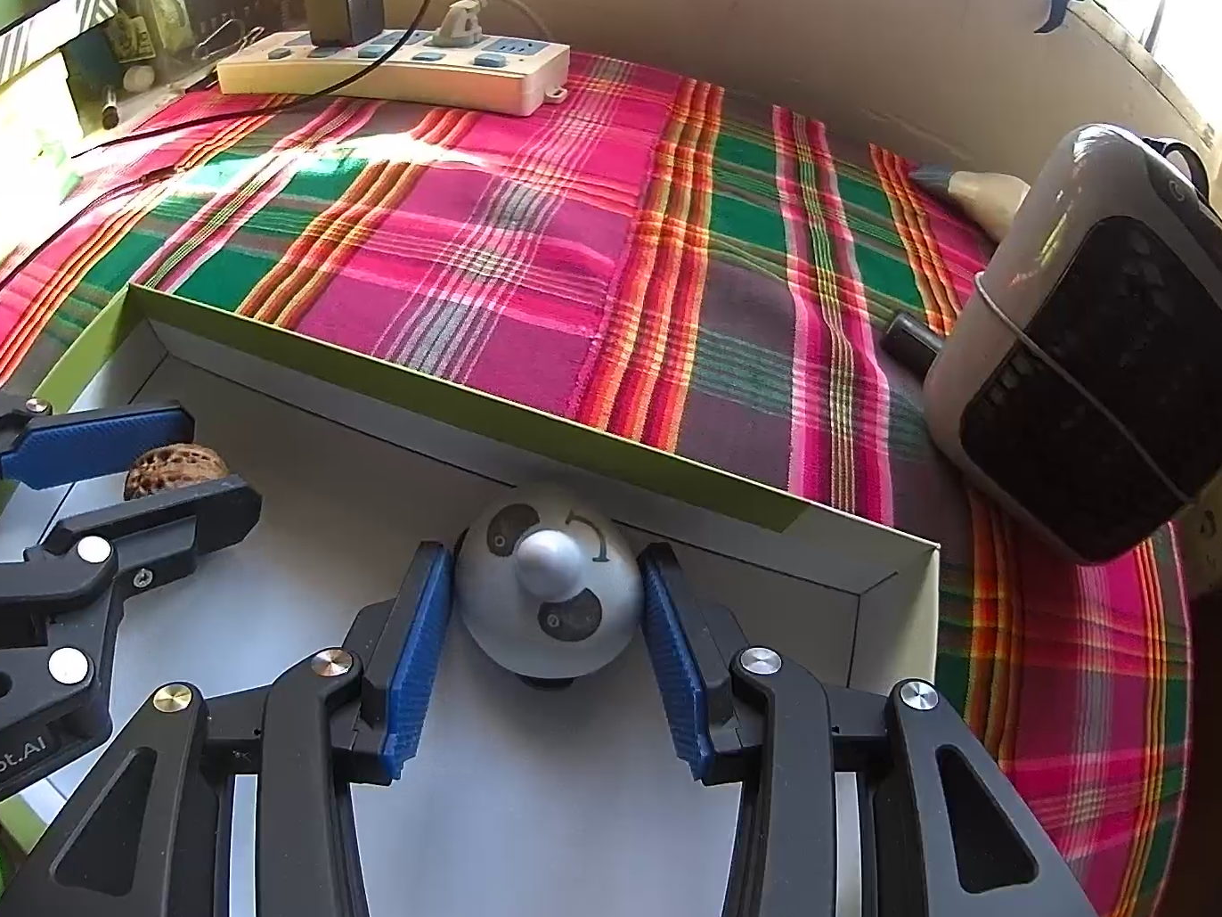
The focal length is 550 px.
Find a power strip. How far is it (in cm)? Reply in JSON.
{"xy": [506, 73], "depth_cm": 25.5}
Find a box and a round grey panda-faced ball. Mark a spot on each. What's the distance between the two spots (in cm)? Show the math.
Box: at (545, 833), depth ≈ 9.6 cm
Round grey panda-faced ball: at (545, 576), depth ≈ 10.5 cm
Difference in the image plane ≈ 6.0 cm
Depth difference = 10.5 − 9.6 = 0.9 cm
Distance = √(difference in the image plane² + depth difference²) = √(6.0² + 0.9²) = 6.1 cm
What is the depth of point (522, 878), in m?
0.09
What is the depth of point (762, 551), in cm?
12.7
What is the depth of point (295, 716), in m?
0.06
